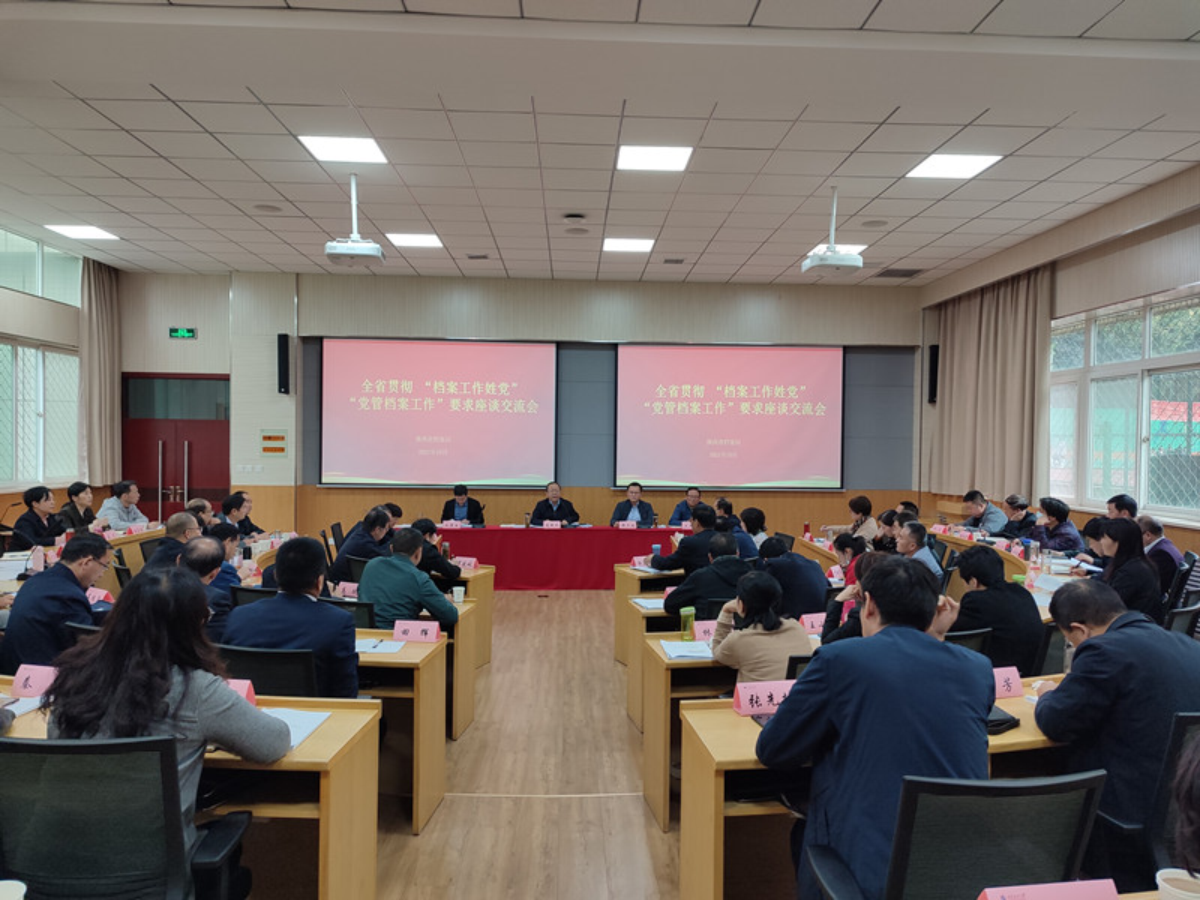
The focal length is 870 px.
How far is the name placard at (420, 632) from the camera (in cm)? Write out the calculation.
Opposite edges: (392, 631), (440, 631)
True size ≈ 23.4 cm
Apparent size = 440 - 392 = 48 px
Distance = focal length · true size / apparent size = 870 · 23.4 / 48 = 424.1 cm
